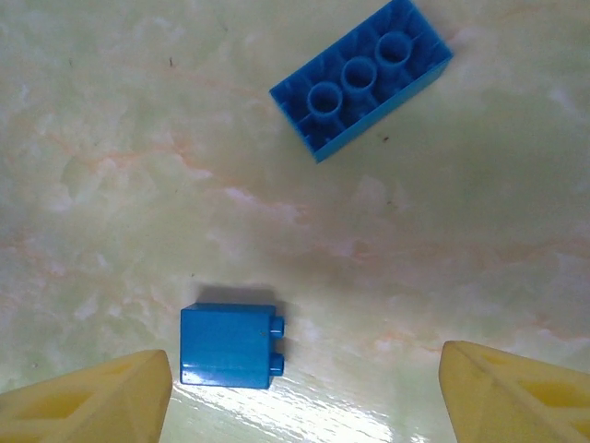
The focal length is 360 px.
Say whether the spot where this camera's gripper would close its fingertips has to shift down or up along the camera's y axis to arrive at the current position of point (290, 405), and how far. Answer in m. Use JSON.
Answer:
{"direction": "down", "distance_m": 0.046}

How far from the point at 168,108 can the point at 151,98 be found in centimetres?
1.0

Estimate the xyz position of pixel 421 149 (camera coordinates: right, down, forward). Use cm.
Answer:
(5.4, -3.2, 15.6)

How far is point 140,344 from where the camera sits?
16.9 cm

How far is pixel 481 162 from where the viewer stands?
15.3cm

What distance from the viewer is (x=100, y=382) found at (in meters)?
0.073

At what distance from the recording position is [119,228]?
17.1 cm

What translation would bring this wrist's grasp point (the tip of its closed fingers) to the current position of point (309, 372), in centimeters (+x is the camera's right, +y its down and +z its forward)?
(0.3, 3.0, 6.6)

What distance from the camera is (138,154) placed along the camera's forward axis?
0.171 m

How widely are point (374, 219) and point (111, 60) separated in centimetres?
14.8

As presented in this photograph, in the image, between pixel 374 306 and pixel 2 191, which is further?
pixel 2 191

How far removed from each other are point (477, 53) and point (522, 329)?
0.119 m

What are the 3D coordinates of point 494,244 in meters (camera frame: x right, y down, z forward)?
(0.084, 0.009, 0.151)

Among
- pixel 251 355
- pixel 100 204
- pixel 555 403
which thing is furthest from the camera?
pixel 100 204

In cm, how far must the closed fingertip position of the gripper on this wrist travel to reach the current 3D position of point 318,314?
6.7

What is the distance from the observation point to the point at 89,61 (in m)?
0.175

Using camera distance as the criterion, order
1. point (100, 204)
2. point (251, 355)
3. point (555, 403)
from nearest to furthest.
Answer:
point (555, 403) → point (251, 355) → point (100, 204)

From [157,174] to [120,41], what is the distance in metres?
0.069

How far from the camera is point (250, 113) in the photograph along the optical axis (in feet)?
0.542

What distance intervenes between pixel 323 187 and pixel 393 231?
0.118ft

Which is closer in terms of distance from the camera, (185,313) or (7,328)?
(185,313)

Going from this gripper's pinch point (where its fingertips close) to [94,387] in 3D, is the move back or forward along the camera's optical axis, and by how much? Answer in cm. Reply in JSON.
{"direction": "back", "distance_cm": 2.2}

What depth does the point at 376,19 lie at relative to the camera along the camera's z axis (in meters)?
0.138

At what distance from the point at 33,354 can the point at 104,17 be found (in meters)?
0.170

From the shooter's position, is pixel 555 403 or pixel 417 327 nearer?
pixel 555 403

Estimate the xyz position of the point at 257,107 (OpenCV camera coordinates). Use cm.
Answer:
(-1.8, -5.3, 16.5)

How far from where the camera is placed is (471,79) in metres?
0.154
